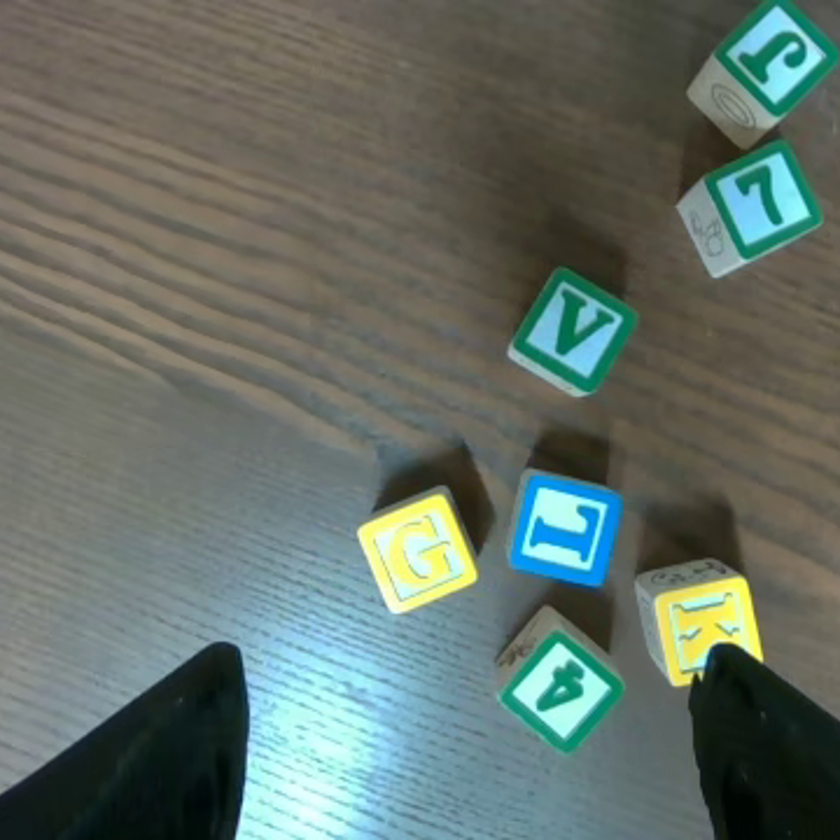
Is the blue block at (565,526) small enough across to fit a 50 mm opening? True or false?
True.
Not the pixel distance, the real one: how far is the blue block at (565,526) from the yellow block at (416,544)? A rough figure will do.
47 mm.
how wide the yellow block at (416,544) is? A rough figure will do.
31 mm.
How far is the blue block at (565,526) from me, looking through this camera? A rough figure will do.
236 mm.
